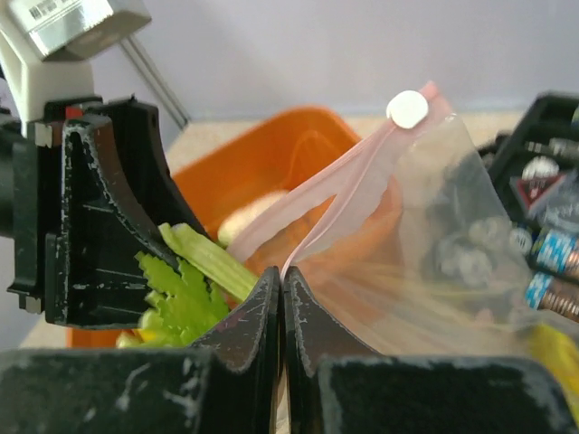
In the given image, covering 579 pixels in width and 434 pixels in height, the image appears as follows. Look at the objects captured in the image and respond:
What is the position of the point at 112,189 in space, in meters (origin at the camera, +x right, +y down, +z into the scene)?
(-0.075, -0.012, 0.165)

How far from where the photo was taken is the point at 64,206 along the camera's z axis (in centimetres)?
16.7

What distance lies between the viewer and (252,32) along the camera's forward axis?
2.365 ft

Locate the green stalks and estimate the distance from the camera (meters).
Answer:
(182, 289), 0.191 meters

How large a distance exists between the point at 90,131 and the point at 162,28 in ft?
2.491

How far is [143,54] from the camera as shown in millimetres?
880

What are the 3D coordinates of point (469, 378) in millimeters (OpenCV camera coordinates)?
(15, 13, 32)

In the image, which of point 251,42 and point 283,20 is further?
point 251,42

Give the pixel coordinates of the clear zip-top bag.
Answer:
[452, 235]

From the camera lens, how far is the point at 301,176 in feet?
1.975

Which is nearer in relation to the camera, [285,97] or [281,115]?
[281,115]

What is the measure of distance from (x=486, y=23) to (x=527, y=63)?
88mm

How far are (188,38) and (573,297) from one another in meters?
0.779

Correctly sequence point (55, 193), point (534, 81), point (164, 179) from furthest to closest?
1. point (534, 81)
2. point (164, 179)
3. point (55, 193)

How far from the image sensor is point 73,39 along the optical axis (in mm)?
158

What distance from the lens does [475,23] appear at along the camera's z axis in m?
0.551

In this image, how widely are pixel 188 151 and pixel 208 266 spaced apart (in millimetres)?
749

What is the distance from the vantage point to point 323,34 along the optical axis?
0.666 metres

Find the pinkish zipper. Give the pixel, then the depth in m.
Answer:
(345, 181), 0.186 m

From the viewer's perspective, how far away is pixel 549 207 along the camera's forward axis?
0.417m
